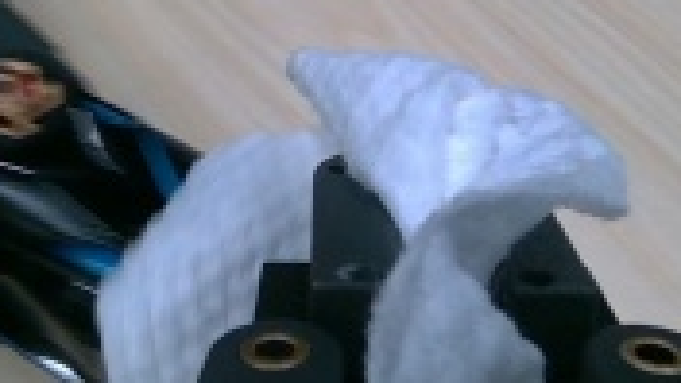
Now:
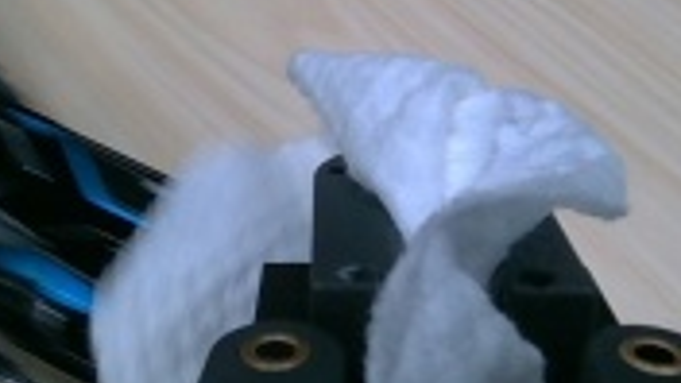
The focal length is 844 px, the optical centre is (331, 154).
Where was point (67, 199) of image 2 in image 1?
[140, 192]
